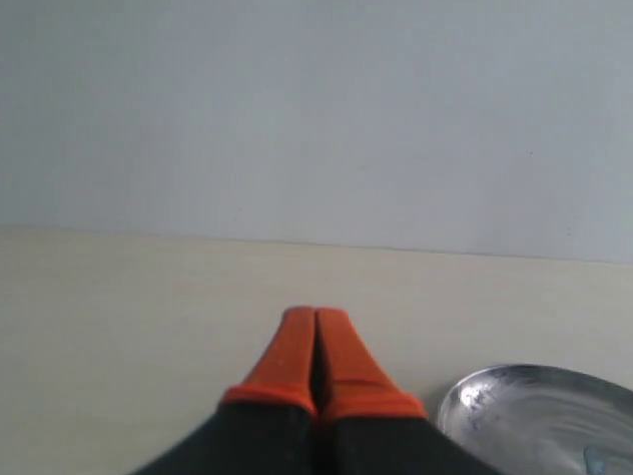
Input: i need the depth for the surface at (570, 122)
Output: Somewhere near 666 millimeters.
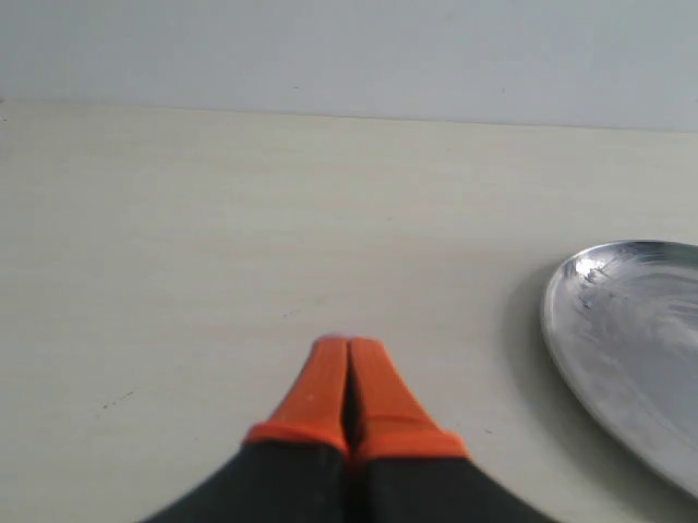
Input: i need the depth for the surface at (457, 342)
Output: Somewhere near 362 millimeters.
